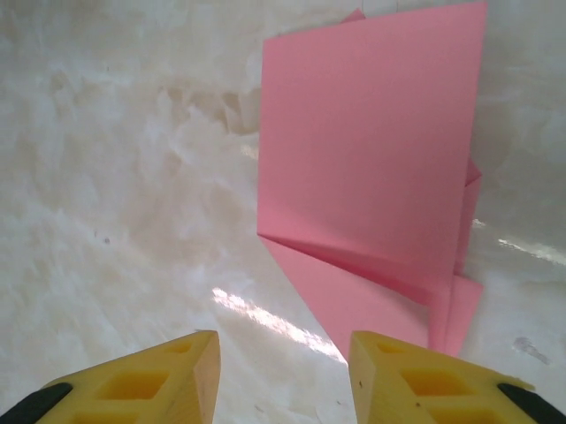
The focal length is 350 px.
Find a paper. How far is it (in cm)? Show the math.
Pixel: (368, 190)
Opposite edges: (259, 176), (478, 180)
Apparent size = sqrt((478 - 259)^2 + (180 - 176)^2) = 219 px
Real size ≈ 9.9 cm
Depth = focal length * real size / apparent size = 350 * 9.9 / 219 = 15.8 cm
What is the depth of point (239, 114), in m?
0.18
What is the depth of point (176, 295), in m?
0.20
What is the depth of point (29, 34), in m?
0.23
